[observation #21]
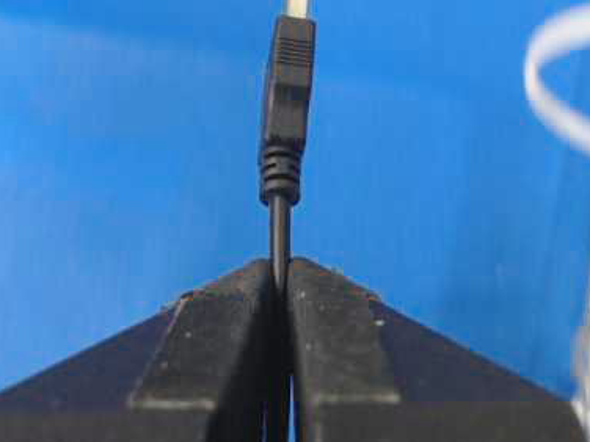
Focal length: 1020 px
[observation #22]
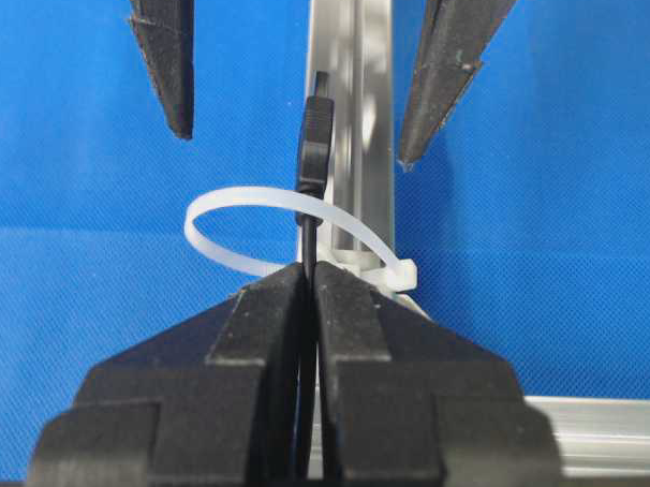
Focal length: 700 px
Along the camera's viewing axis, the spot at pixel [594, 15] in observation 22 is 29.0 cm out.
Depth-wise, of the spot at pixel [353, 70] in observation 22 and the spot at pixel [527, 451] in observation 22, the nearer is the spot at pixel [527, 451] in observation 22.
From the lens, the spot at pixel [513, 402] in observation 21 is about 8.2 cm away.
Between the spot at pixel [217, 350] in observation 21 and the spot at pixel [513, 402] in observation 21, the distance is 3.2 cm.
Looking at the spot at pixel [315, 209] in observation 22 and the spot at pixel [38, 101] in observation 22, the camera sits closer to the spot at pixel [315, 209] in observation 22.
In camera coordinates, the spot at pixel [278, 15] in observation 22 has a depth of 28.6 cm.
